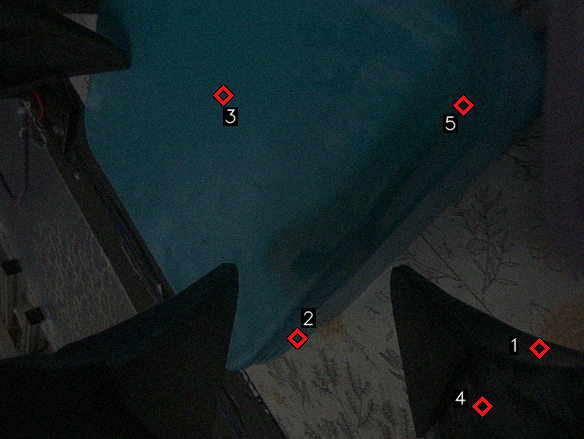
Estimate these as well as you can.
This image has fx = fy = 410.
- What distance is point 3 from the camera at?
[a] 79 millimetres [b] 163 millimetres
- b
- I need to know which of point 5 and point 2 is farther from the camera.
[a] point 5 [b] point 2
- b
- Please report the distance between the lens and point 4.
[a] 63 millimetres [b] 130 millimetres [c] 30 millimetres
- a
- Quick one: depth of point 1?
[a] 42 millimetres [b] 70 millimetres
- b
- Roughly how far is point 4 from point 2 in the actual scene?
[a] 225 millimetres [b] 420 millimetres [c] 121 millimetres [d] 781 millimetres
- c
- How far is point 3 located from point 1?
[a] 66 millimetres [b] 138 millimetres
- b
